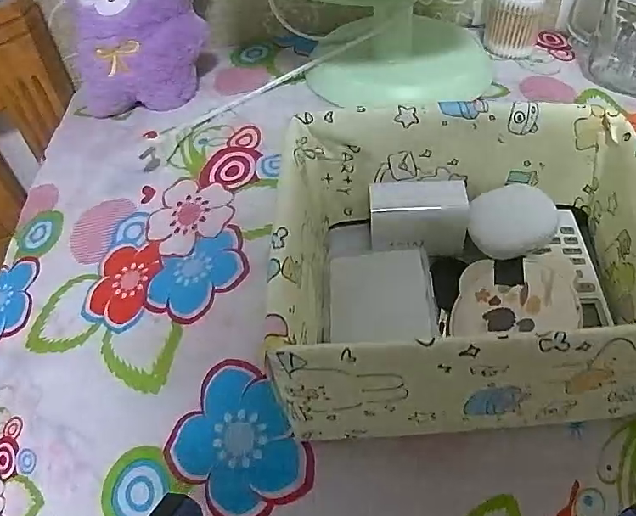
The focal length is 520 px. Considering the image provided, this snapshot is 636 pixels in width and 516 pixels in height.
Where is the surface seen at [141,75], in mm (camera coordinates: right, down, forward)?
(-166, -172, 445)

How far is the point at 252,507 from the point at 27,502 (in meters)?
0.150

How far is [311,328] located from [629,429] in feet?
0.609

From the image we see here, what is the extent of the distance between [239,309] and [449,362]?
0.168 meters

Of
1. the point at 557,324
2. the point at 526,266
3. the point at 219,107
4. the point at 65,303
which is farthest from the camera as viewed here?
the point at 219,107

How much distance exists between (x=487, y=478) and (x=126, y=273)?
27.3cm

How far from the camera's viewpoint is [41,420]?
0.959 ft

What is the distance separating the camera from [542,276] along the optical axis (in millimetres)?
263

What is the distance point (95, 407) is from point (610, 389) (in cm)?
28.7

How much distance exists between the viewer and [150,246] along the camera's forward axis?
0.369m

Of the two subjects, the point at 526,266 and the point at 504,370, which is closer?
the point at 504,370

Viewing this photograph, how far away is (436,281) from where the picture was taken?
0.999ft

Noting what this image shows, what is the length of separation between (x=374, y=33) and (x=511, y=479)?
36.9 centimetres

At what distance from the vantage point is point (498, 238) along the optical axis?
0.280 meters

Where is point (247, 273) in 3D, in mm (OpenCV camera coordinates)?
(-46, 9, 338)

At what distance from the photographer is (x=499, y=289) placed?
27.4 centimetres

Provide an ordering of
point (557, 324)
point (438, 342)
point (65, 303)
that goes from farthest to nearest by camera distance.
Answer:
1. point (65, 303)
2. point (557, 324)
3. point (438, 342)

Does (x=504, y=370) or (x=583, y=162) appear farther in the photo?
(x=583, y=162)

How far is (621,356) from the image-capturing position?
0.179 metres

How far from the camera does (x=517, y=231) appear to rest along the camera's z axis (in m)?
0.279

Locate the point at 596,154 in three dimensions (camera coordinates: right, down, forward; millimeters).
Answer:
(165, -69, 281)

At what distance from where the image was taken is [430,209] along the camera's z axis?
0.942ft

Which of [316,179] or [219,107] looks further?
[219,107]
